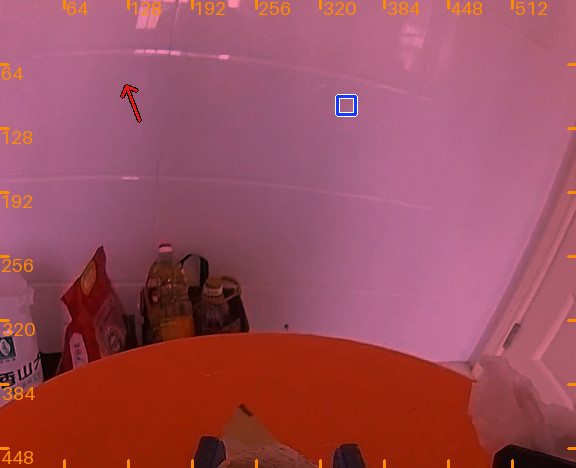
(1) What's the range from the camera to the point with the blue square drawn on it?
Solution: 743 mm
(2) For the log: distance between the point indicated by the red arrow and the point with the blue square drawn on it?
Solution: 386 mm
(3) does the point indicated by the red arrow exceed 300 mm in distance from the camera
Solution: yes
